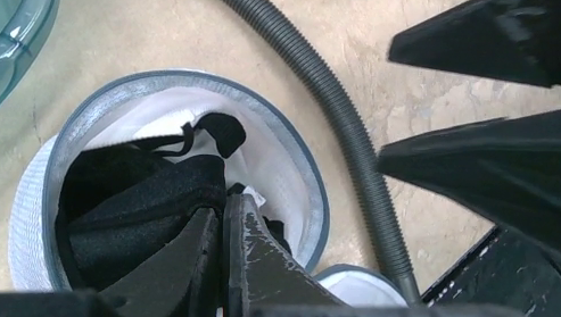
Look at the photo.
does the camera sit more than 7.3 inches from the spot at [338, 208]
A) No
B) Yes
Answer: B
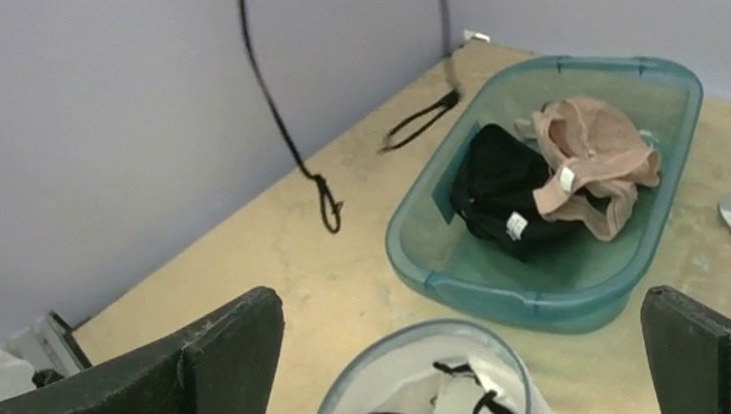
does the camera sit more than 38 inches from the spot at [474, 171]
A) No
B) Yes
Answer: A
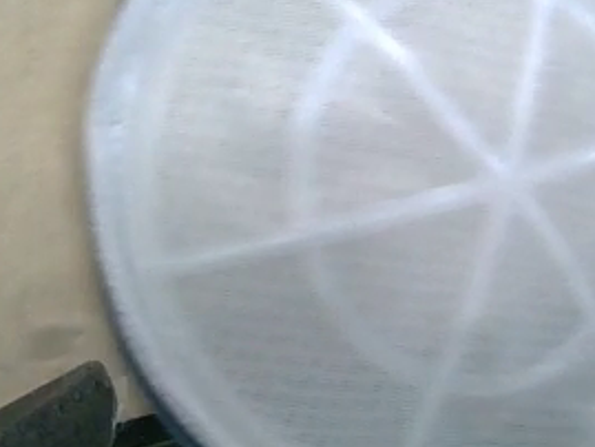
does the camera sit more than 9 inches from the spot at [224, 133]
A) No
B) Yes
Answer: A
